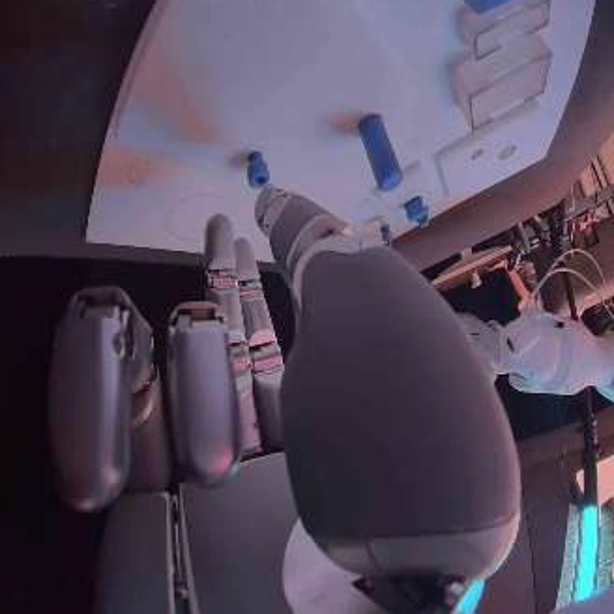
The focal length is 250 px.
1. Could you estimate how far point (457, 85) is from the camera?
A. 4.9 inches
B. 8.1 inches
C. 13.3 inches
A
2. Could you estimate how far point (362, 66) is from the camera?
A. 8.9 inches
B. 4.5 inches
B
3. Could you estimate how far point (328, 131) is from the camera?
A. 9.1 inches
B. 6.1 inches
B
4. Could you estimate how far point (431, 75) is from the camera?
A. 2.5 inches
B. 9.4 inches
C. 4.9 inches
C
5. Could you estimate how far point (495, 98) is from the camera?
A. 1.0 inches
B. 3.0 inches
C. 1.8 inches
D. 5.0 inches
D
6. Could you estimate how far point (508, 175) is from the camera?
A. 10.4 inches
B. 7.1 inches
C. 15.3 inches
A
